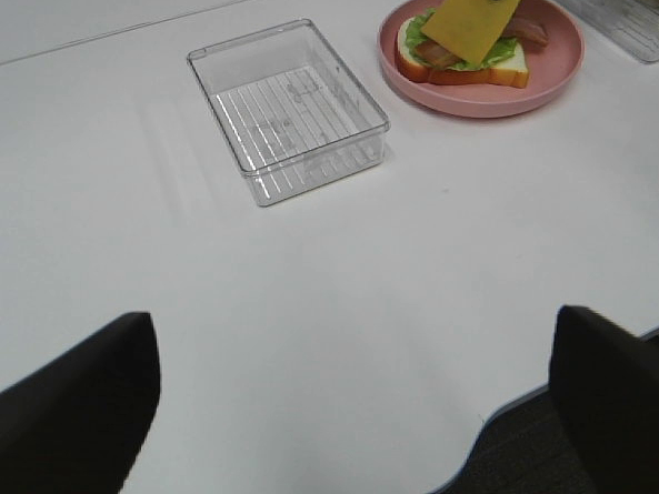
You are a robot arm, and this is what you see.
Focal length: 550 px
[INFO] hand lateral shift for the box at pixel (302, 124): Left 4.4 centimetres.
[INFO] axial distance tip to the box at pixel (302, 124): 43.2 centimetres.
